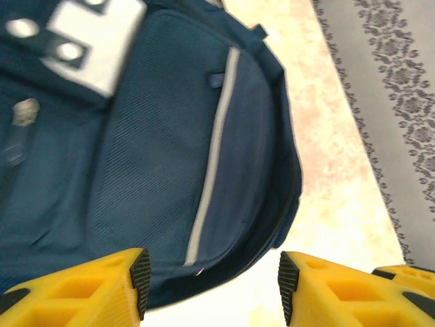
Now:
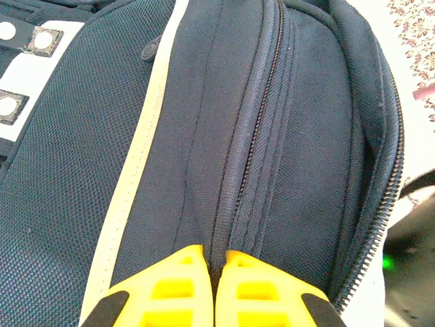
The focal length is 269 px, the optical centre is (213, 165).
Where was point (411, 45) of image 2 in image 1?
[385, 62]
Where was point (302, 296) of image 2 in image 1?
on the gripper
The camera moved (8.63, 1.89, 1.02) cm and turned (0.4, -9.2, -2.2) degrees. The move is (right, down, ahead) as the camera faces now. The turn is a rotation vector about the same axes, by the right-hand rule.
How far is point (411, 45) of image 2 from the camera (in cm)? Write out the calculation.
Match in image 1: (385, 62)
Lens distortion: small
Without the rotation = (385, 62) rotated by (-0.4, 9.2, 2.2) degrees = (457, 59)
Parallax in x = 457 - 411 = 46 px
Pixels from centre = 457 - 213 = 244 px
Depth = (focal length × move right - pixels from centre × move ahead) / parallax = (269 × 8.63 - 244 × 1.02) / 46 = (2321.47 - 248.88) / 46 = 2072.59 / 46 = 45.1 cm
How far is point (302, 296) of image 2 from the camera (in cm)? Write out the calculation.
Match in image 1: it moves with the camera, so can't triangulate
Estimated depth ≈ 6.2 cm
